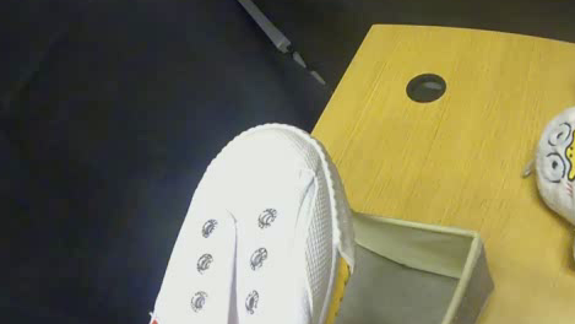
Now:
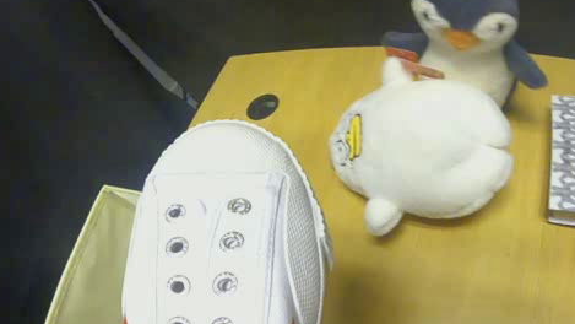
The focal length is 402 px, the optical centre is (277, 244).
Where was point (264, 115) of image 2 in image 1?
[425, 100]
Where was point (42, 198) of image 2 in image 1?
[144, 167]
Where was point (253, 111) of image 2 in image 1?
[412, 91]
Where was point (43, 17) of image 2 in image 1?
out of view
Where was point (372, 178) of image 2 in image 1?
out of view
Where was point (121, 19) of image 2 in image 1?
out of view
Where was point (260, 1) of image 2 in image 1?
out of view
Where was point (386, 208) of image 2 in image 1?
out of view
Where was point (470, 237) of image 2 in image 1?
out of view
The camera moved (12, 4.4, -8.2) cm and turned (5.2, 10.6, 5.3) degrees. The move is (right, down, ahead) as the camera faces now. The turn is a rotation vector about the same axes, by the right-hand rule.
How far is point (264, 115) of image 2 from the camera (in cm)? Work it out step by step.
In image 1: (425, 100)
Lens distortion: too large to triangulate
Depth ≈ 62.3 cm
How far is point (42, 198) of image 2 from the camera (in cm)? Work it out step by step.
In image 1: (144, 167)
Lens distortion: too large to triangulate
Depth ≈ 86.2 cm
